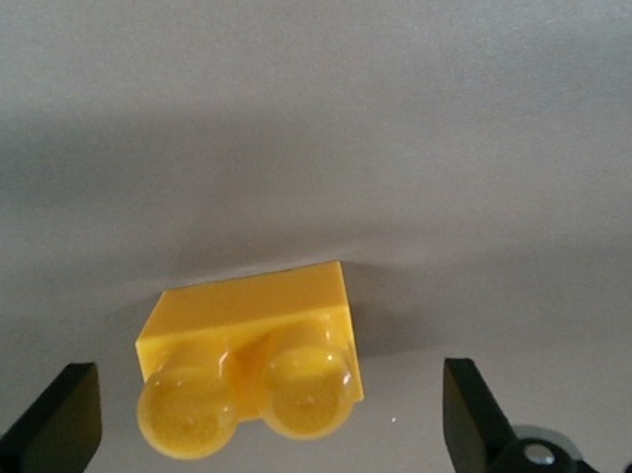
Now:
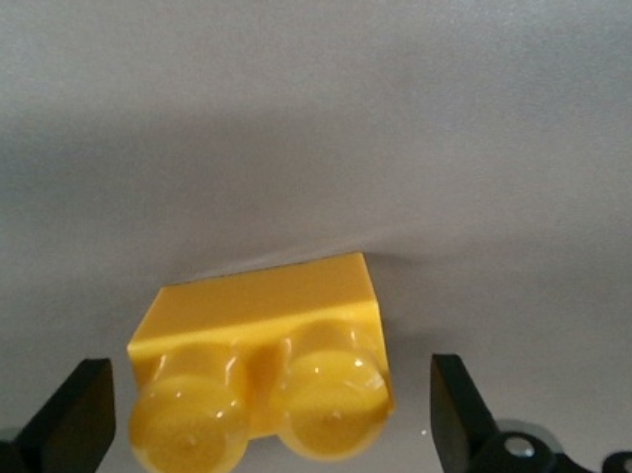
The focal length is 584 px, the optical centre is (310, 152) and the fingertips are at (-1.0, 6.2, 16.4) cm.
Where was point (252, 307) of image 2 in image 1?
[243, 309]
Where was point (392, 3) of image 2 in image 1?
[367, 46]
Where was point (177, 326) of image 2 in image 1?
[178, 325]
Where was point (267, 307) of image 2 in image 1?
[255, 309]
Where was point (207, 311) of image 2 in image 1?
[204, 312]
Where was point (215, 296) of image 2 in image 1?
[211, 299]
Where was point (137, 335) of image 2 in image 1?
[143, 333]
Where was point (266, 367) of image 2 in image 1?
[253, 360]
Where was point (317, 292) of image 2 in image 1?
[299, 296]
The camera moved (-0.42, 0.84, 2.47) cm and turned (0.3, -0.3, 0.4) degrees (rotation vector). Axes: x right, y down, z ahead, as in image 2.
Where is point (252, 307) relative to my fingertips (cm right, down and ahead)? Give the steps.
Same point in image 1: (243, 309)
Lens distortion: small
With the camera's turn undone = (243, 309) rotated by (-0.3, 0.3, -0.4) degrees = (247, 313)
Disparity in y = 313 − 307 = 6 px, too small to triangulate
Depth ≈ 15.2 cm
Right of the camera = (x − centre x) × depth ÷ focal length = (252 − 310) × 15.2 ÷ 584 = -1.5 cm
Down from the camera = (y − centre y) × depth ÷ focal length = (307 − 152) × 15.2 ÷ 584 = 4.0 cm
Offset = (right, down, depth) − fingertips = (-1.5, 4.0, 15.2) − (-1.0, 6.2, 16.4) = (-0.5, -2.2, -1.2) cm
Is that point where the fingertips would close? no
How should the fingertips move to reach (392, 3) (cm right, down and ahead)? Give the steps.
Same point in image 1: (367, 46)
Lens distortion: small
With the camera's turn undone = (367, 46) rotated by (-0.3, 0.3, -0.4) degrees = (369, 49)
Disparity in y = 49 − 3 = 46 px
Pixels from centre = 49 − 152 = -103 px
Depth = (focal length × move down − pixels from centre × move ahead) ÷ disparity = (584 × 0.84 − (-103) × 2.47) ÷ 46 = (490.56 − (-254.41)) ÷ 46 = 744.97 ÷ 46 = 16.2 cm
Right of the camera = (x − centre x) × depth ÷ focal length = (392 − 310) × 16.2 ÷ 584 = 2.3 cm
Down from the camera = (y − centre y) × depth ÷ focal length = (3 − 152) × 16.2 ÷ 584 = -4.1 cm
Offset = (right, down, depth) − fingertips = (2.3, -4.1, 16.2) − (-1.0, 6.2, 16.4) = (3.3, -10.3, -0.2) cm
Is that point where the fingertips would close? no
